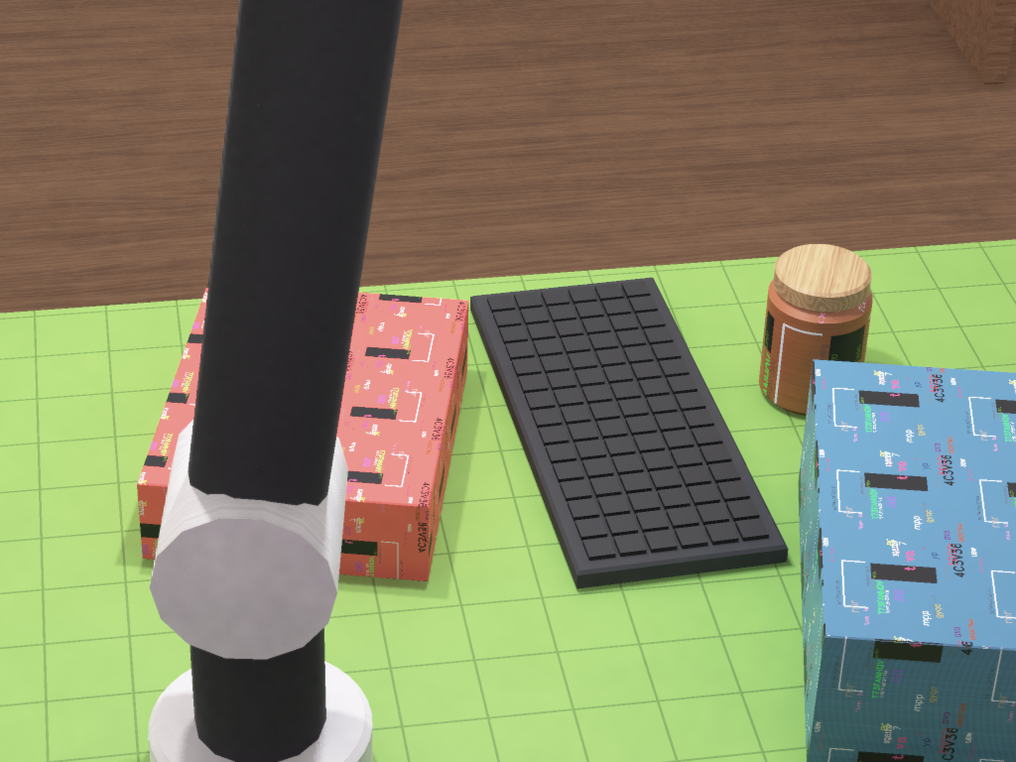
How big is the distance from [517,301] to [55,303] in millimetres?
1637

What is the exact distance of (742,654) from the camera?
1410 millimetres

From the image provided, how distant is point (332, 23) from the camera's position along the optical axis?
1.029 metres

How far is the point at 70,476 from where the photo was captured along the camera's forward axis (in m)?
1.528

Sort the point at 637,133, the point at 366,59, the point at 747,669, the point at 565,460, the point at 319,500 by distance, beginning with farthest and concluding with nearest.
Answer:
1. the point at 637,133
2. the point at 565,460
3. the point at 747,669
4. the point at 319,500
5. the point at 366,59

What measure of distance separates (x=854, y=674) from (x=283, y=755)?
302mm

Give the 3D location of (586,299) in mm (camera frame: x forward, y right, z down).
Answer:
(1675, 54, -56)

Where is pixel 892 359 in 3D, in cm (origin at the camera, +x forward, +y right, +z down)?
(165.5, 25.9, -1.4)

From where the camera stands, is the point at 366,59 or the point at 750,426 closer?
the point at 366,59

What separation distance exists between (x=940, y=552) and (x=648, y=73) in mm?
2471

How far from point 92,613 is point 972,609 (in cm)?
50.2

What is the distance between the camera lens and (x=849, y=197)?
11.359ft

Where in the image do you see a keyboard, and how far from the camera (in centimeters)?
(623,435), 155.2 centimeters

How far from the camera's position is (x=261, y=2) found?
3.395 ft

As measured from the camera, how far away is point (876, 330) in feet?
5.521

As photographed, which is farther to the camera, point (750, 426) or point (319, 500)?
point (750, 426)

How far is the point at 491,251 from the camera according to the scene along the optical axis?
3.324 m

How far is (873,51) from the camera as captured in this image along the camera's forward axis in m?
3.824
